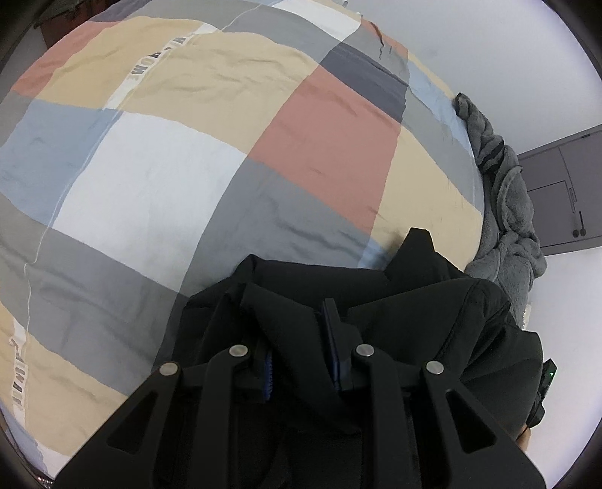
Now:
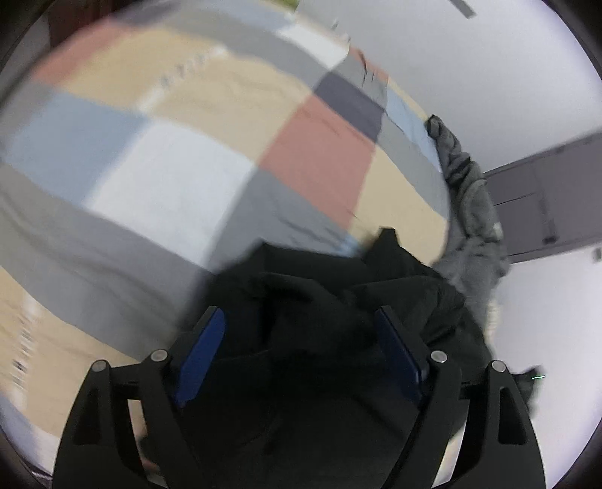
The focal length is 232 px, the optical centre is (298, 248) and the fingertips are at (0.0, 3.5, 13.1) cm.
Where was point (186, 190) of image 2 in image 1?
[157, 196]
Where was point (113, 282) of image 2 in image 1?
[84, 310]
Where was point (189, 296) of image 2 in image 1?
[161, 326]
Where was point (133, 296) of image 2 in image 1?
[105, 325]
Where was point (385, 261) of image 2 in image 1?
[415, 271]
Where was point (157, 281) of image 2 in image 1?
[126, 308]
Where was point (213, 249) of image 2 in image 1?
[189, 267]
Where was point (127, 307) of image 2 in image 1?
[103, 336]
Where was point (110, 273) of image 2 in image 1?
[79, 301]
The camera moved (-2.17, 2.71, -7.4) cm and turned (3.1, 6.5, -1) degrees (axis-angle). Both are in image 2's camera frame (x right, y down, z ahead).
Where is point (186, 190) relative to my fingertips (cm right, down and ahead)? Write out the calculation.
Match in image 1: (157, 196)
Lens distortion: too large to triangulate
Depth ~ 25.6 cm
Right of the camera ~ -13.9 cm
Down from the camera ~ -7.1 cm
From the fingertips = (right, down, depth) - fingertips = (-13.9, -7.1, 25.6) - (0.0, 3.5, 13.1) = (-13.9, -10.6, 12.5) cm
Is that point where the fingertips would close? no
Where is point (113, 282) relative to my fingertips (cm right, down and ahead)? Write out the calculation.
Match in image 1: (84, 310)
Lens distortion: too large to triangulate
Depth ~ 19.5 cm
Right of the camera ~ -20.6 cm
Down from the camera ~ 3.8 cm
From the fingertips = (right, down, depth) - fingertips = (-20.6, 3.8, 19.5) - (0.0, 3.5, 13.1) = (-20.6, 0.3, 6.4) cm
Is that point where the fingertips would close? no
